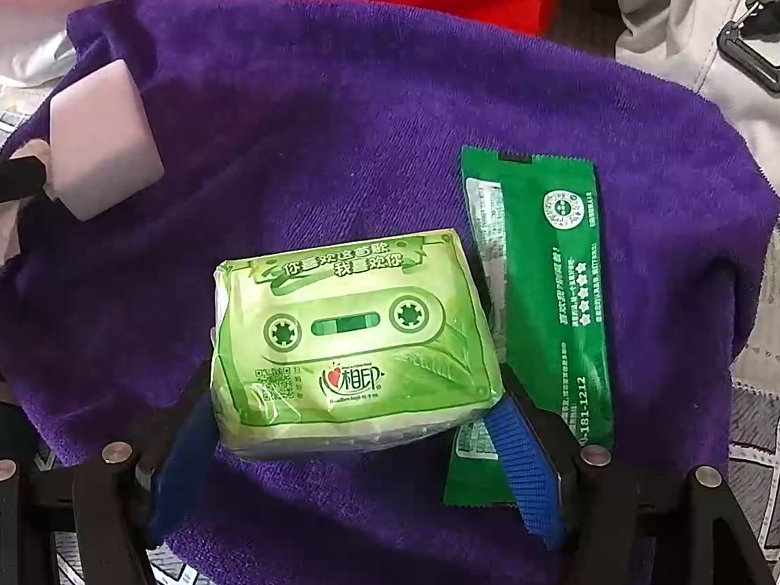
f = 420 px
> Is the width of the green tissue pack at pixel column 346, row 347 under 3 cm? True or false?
False.
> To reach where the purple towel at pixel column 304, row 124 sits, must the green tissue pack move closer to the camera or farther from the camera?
farther
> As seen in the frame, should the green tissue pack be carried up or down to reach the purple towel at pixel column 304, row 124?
up
